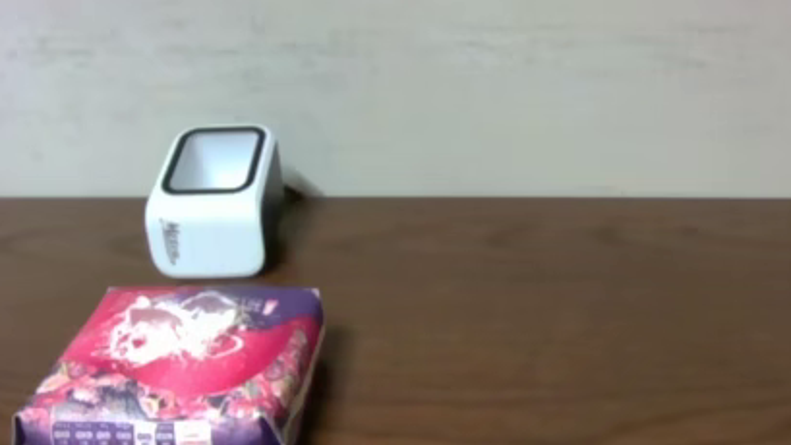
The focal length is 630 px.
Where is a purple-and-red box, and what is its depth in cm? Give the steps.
Pixel: (165, 405)
Edge pixels: (38, 387), (305, 395)
Apparent size = sqrt((305 - 38)^2 + (395 - 387)^2) = 267 px
Physical size: about 12.2 cm
Depth = focal length * physical size / apparent size = 630 * 12.2 / 267 = 28.8 cm
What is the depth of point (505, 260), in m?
0.49
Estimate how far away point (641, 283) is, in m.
0.46
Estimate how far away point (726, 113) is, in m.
0.54
